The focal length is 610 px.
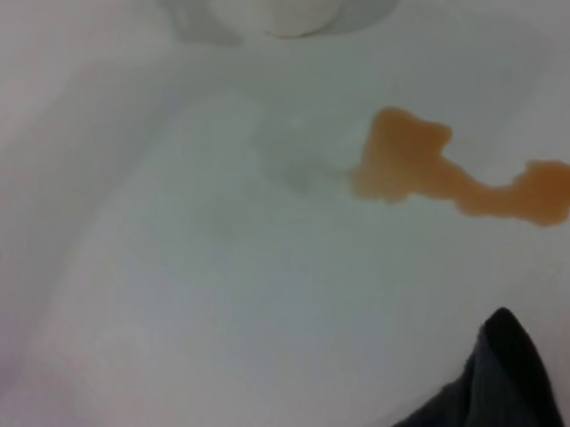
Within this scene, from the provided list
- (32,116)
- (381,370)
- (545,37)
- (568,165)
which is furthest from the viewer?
(32,116)

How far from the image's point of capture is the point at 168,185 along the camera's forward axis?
0.301m

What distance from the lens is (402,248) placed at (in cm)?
25.7

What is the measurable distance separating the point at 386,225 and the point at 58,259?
0.494ft

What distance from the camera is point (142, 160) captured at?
0.314 m

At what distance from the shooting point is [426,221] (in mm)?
263

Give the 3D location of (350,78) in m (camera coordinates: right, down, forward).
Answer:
(0.034, -0.071, 0.319)

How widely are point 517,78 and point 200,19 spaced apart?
7.29 inches

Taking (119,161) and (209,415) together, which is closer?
(209,415)

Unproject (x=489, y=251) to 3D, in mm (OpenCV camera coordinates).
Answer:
(83, 15, 249)

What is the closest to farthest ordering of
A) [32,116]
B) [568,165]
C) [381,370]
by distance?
[381,370], [568,165], [32,116]

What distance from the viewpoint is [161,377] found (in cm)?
24.4

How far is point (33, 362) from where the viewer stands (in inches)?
10.20

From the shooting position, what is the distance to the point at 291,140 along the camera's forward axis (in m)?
0.303

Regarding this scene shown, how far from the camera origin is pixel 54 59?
0.371 meters

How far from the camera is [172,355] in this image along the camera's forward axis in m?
0.249

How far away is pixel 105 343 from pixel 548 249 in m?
0.184

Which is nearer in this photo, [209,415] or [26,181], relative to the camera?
[209,415]

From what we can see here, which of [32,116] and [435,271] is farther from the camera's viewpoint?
[32,116]

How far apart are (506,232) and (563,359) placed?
0.185 ft

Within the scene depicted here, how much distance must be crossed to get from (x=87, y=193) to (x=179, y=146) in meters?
0.051

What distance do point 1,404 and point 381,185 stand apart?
182 mm

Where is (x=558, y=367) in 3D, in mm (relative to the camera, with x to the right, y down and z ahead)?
(97, 55, 217)
